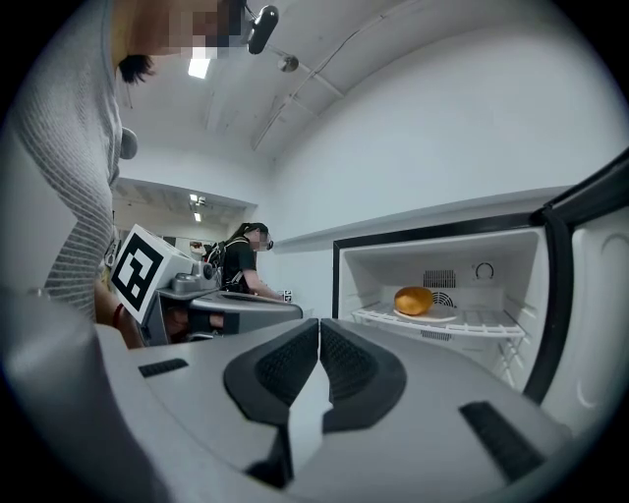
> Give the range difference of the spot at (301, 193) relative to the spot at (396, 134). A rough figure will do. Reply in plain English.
The spot at (301, 193) is more remote from the camera than the spot at (396, 134) by 0.9 meters.
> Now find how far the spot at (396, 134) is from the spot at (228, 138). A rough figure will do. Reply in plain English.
distance from the spot at (228, 138) to the spot at (396, 134) is roughly 2.8 meters
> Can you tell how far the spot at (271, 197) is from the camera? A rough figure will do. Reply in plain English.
Looking through the camera, the spot at (271, 197) is about 2.4 meters away.
